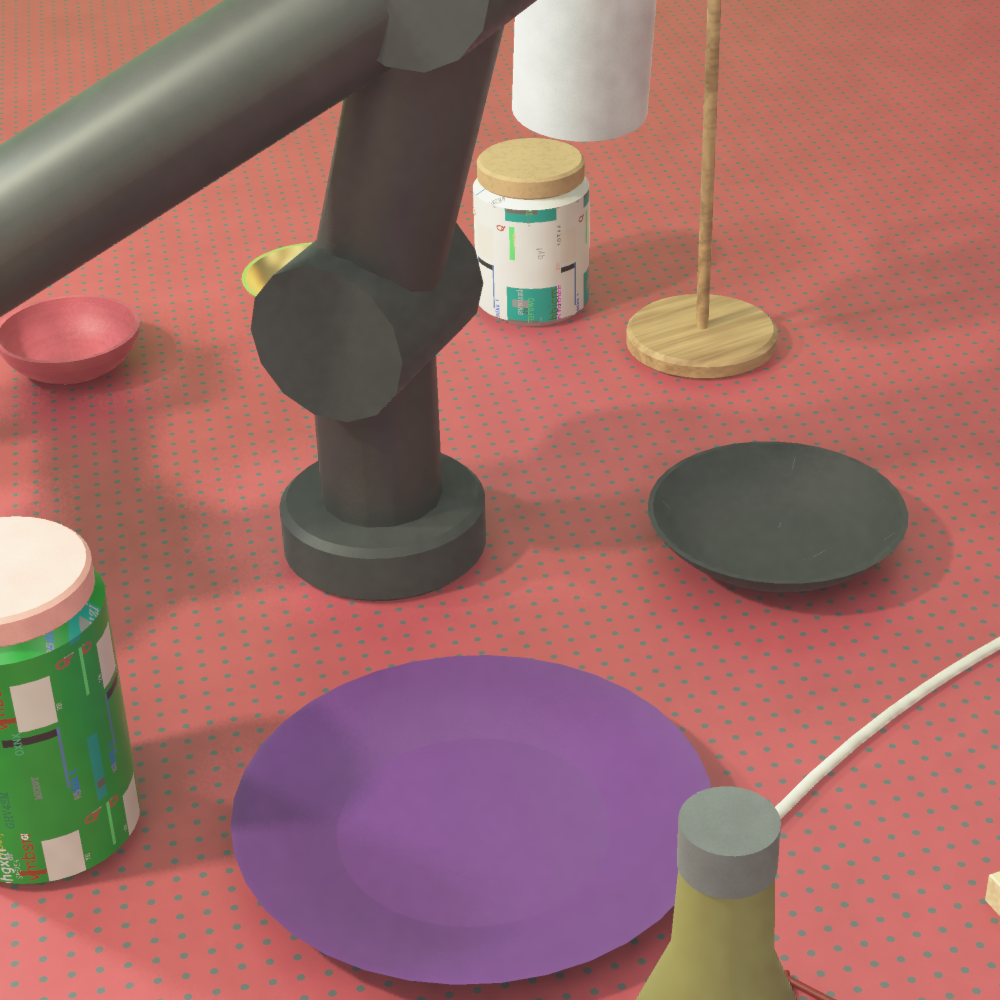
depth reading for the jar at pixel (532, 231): 50.2 in
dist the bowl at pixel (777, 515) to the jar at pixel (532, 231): 11.2 in
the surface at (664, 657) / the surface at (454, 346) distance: 14.3 in
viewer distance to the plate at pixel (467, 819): 35.6 in
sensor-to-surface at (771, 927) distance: 22.9 in
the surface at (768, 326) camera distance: 50.5 in
